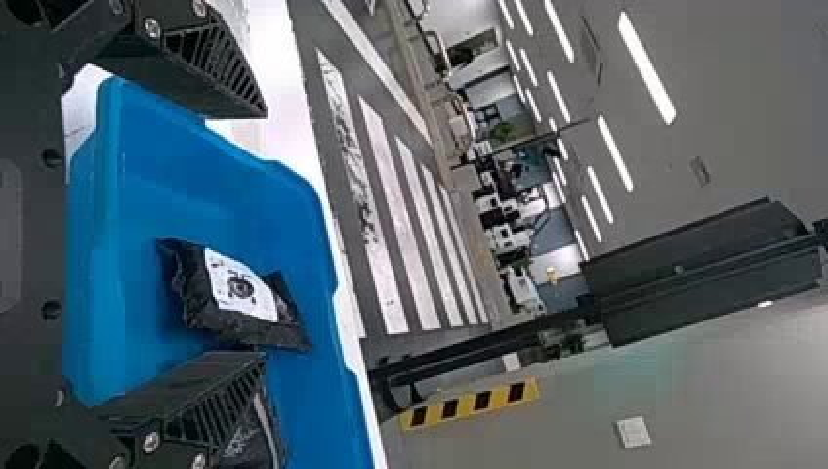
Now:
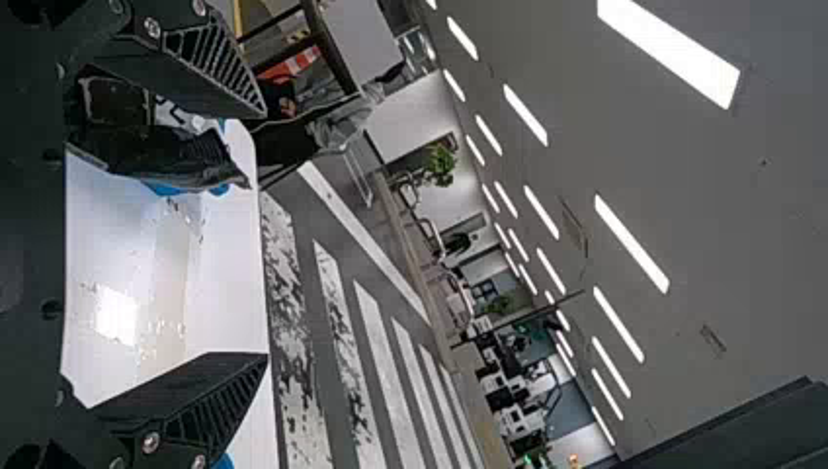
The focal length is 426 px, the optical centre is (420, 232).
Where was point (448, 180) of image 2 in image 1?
out of view
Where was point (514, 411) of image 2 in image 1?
[504, 229]
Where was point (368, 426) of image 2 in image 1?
[374, 230]
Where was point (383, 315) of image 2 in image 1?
[387, 132]
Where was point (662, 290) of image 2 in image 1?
[667, 121]
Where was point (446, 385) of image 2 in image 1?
[443, 202]
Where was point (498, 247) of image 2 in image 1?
[507, 69]
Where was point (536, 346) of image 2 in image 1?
[532, 173]
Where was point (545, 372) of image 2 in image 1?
[538, 197]
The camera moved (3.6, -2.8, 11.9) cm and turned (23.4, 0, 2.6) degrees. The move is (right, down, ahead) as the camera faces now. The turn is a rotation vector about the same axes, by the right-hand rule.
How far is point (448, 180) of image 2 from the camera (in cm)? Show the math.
Match in image 1: out of view, so can't triangulate
Estimated depth ≈ 790.2 cm
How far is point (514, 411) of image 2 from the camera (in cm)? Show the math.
Match in image 1: (504, 229)
Lens distortion: small
Without the rotation = (504, 229) rotated by (-23.4, 0, -2.6) degrees = (515, 408)
Parallax in y = 408 − 411 = -3 px, too small to triangulate
Estimated depth ≈ 874.8 cm
